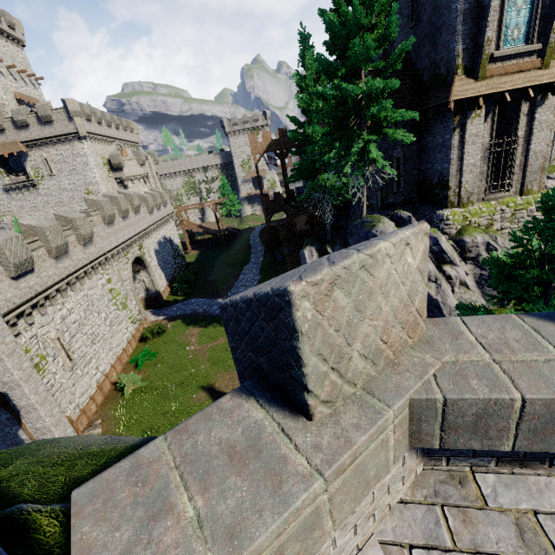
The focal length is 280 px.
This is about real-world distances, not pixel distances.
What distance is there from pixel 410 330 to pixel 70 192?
4818 centimetres

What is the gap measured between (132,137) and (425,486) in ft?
205

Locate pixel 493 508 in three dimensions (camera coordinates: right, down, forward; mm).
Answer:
(1628, 1739, 2088)

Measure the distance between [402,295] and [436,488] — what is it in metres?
1.64

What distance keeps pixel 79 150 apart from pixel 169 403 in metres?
36.8

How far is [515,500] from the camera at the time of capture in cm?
209

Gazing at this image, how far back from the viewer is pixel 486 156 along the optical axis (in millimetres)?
15539

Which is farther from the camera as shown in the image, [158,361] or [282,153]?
[282,153]

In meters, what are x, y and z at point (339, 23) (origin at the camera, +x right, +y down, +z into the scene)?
(2.51, -10.28, 11.24)

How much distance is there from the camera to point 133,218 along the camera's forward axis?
27.8 m

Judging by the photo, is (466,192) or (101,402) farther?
(101,402)

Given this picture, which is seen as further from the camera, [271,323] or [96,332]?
[96,332]

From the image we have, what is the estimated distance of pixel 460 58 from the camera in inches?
544

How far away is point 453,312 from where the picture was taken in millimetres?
14375

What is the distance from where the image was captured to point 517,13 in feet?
43.6

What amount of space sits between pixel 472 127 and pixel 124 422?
25.4 meters

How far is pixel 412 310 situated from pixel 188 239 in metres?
53.0

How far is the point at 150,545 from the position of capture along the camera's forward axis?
134cm

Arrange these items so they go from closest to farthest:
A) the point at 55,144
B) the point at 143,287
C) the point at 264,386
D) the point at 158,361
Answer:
the point at 264,386, the point at 158,361, the point at 143,287, the point at 55,144

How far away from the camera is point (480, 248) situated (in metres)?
15.2

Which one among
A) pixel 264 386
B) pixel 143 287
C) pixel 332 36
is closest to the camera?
pixel 264 386

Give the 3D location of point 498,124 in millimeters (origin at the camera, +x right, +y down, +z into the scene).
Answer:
(14204, -9851, 17859)

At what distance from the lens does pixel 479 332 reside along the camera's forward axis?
2324 mm
